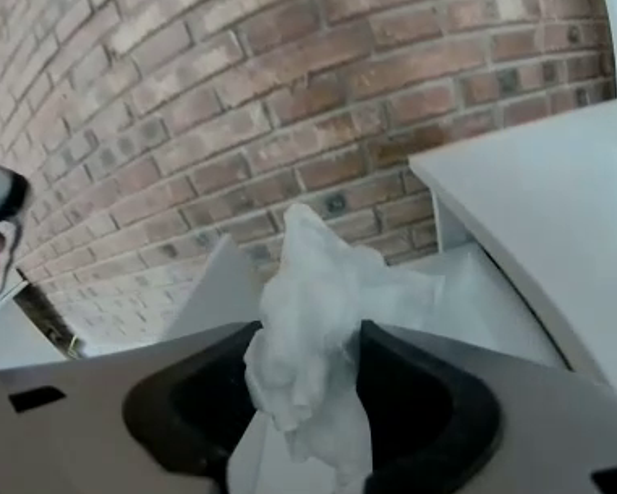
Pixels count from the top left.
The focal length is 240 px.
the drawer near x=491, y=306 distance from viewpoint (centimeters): 24.4
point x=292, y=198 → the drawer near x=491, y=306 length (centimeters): 33.7
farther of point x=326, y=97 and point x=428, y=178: point x=326, y=97
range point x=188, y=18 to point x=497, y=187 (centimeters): 46.1
